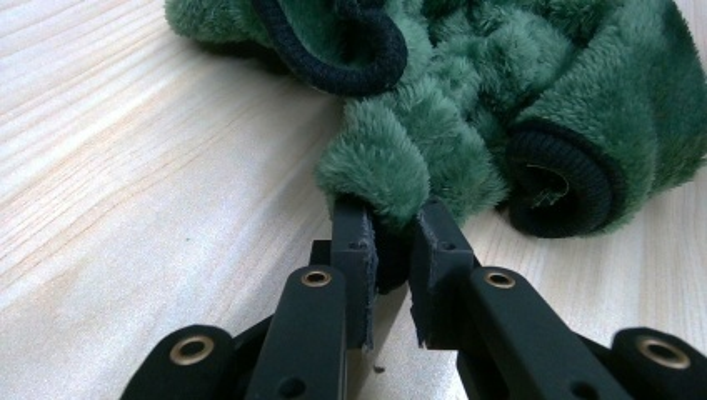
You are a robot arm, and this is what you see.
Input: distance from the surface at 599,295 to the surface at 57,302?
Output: 6.3 inches
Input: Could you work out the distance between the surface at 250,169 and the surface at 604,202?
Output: 4.2 inches
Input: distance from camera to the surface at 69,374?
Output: 3.3 inches
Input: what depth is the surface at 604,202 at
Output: 3.9 inches
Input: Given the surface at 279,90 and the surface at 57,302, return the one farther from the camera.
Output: the surface at 279,90
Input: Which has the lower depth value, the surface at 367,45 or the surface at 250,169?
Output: the surface at 367,45
